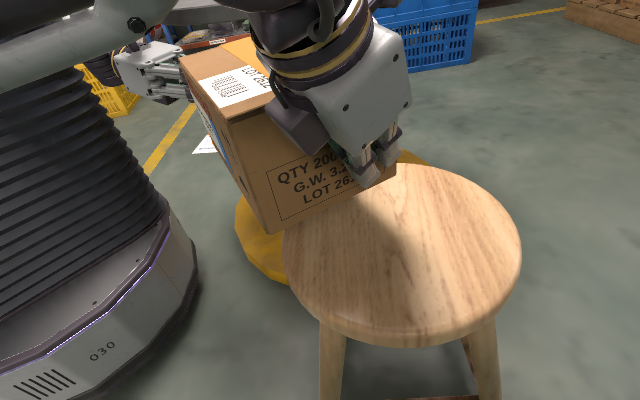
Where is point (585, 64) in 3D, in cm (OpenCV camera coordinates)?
(139.3, -71.1, 168.0)

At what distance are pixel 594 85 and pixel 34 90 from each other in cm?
204.2

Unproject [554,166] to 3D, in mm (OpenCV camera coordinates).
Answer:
(817, -117, 1115)

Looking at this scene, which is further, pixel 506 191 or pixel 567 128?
pixel 567 128

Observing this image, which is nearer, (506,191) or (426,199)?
(426,199)

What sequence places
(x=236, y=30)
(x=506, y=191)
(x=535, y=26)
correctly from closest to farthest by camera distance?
(x=506, y=191)
(x=535, y=26)
(x=236, y=30)

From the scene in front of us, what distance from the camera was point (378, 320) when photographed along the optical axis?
0.32 metres

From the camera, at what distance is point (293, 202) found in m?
0.31

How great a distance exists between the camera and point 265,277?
0.94 m

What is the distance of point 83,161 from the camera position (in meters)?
0.63

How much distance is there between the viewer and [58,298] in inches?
26.09

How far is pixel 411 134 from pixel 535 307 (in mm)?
870

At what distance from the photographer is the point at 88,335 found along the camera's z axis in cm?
62.9

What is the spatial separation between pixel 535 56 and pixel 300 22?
226.8 centimetres

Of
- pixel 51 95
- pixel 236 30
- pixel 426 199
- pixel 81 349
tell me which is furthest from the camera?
pixel 236 30

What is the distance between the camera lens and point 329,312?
330 millimetres

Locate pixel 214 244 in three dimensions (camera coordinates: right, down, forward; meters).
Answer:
(-0.358, 0.151, 1.087)

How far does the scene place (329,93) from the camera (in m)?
0.17

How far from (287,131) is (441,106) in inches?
61.87

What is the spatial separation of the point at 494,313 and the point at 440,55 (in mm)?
1940

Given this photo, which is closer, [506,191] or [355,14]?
[355,14]

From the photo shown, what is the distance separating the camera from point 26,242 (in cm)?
61.6
